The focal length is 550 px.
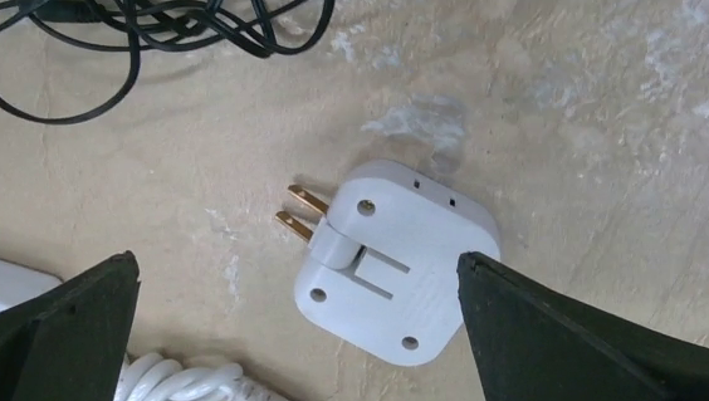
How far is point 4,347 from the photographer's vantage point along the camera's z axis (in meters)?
0.078

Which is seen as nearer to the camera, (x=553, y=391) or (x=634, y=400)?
(x=634, y=400)

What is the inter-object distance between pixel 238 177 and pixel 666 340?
0.479ft

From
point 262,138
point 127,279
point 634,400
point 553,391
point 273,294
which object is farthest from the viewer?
point 273,294

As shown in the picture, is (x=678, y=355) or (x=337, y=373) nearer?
(x=678, y=355)

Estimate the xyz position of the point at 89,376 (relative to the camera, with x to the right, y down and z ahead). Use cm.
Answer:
(-5.5, 3.7, 11.0)

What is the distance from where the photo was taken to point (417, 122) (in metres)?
0.178

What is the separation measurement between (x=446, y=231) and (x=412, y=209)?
0.013 meters

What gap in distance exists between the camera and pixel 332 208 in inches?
7.23

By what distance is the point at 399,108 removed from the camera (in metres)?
0.177

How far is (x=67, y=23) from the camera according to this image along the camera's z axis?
0.616ft

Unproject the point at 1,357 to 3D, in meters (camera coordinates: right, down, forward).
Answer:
(-0.052, 0.023, 0.077)

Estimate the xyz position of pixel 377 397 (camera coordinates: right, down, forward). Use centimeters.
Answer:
(0.9, 8.1, 23.0)

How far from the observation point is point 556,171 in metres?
0.176

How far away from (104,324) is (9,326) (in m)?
0.032

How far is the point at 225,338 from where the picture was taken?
0.234 meters

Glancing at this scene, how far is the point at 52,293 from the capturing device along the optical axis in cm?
10.5

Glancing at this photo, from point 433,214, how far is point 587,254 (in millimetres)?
54

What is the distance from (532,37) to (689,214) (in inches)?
2.85

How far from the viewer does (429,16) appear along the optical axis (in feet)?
0.535

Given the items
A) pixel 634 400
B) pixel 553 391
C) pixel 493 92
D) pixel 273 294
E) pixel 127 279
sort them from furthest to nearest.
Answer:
1. pixel 273 294
2. pixel 493 92
3. pixel 127 279
4. pixel 553 391
5. pixel 634 400

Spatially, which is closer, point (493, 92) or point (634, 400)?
point (634, 400)

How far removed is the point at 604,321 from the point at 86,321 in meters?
0.098
